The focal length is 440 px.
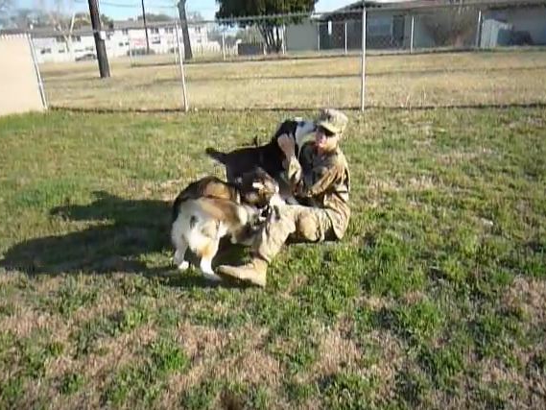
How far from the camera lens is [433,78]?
39.3ft

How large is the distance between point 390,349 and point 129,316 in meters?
1.46

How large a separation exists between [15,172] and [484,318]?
5.61 meters

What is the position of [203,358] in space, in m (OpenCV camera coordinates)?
(-0.34, 0.76, 2.22)

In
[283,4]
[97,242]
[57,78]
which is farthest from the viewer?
[283,4]

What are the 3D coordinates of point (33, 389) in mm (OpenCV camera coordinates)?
(-1124, 865, 2125)

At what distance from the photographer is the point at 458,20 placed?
23479mm

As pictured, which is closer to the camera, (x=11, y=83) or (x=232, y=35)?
(x=11, y=83)

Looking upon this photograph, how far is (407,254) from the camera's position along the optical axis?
3.05m

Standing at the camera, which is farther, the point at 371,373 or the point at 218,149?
the point at 218,149

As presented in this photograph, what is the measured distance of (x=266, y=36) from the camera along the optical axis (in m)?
26.0

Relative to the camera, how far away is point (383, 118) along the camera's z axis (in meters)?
7.31

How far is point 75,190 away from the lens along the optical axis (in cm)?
477

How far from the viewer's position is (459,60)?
16785mm

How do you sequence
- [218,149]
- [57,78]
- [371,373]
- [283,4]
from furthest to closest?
[283,4]
[57,78]
[218,149]
[371,373]

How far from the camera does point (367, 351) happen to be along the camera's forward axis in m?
2.19

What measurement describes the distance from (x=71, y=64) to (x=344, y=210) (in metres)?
28.3

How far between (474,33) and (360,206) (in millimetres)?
23713

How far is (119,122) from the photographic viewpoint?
8.46 meters

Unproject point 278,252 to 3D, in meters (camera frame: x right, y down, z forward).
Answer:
(0.04, 0.32, 3.05)

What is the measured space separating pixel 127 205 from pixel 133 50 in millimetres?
33351

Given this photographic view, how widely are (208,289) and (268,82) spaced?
432 inches
